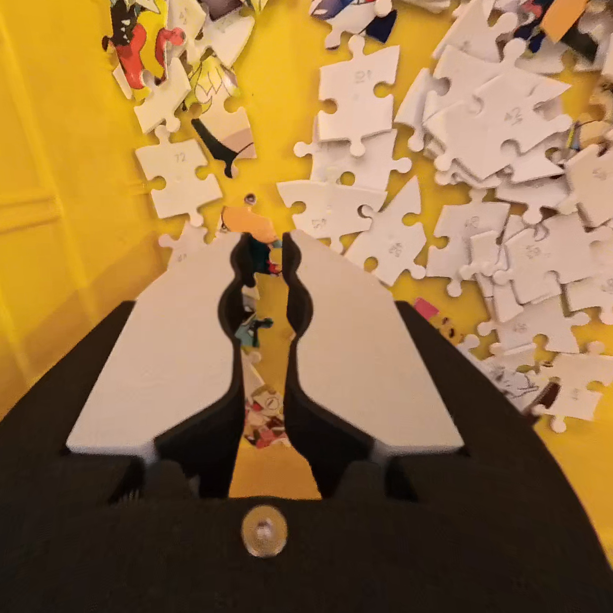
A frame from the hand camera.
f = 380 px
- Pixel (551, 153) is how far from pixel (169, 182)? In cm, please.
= 13.9
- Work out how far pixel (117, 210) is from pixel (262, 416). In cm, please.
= 10.9
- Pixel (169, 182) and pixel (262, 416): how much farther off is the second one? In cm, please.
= 4.0
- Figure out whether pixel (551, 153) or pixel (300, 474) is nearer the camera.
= pixel (551, 153)
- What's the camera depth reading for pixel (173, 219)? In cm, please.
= 14.8
